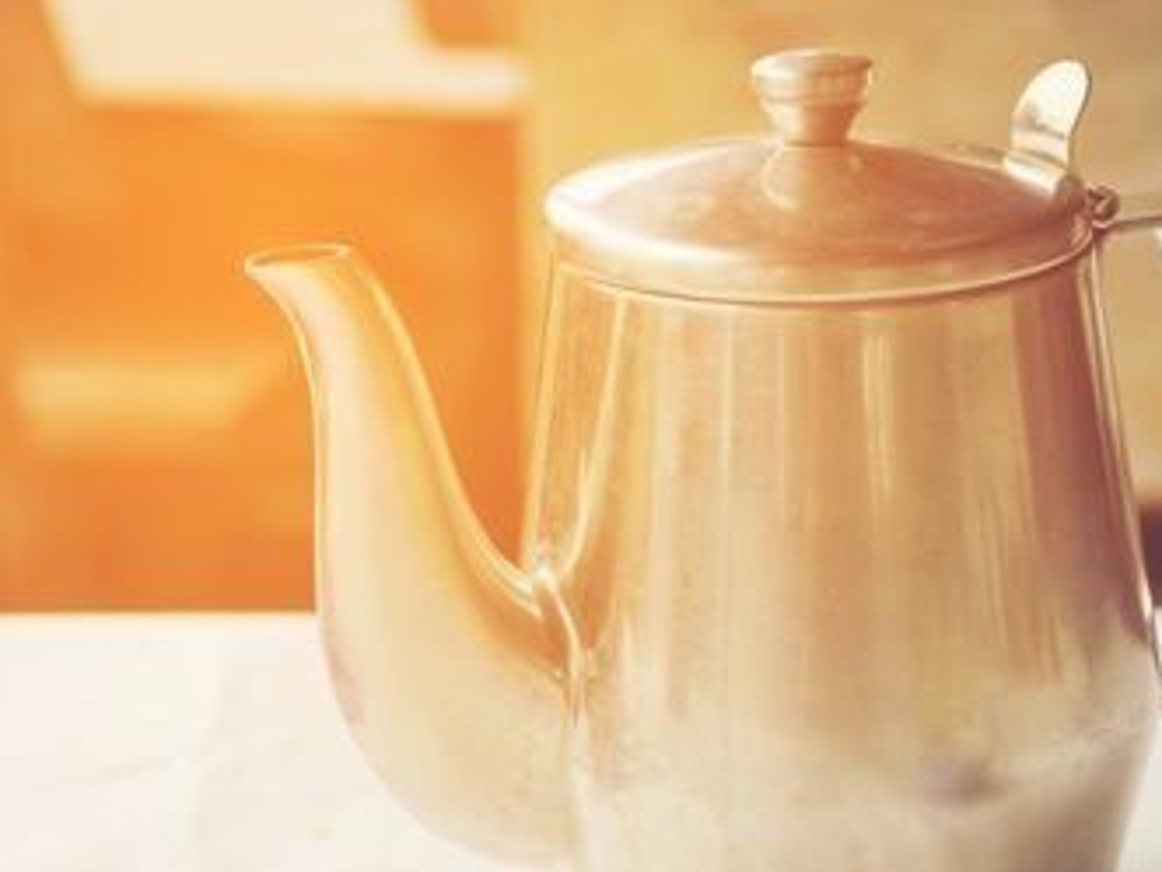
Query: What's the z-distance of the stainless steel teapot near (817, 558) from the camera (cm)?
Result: 82.4 cm
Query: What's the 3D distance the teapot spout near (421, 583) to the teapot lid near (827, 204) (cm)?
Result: 10.8 cm
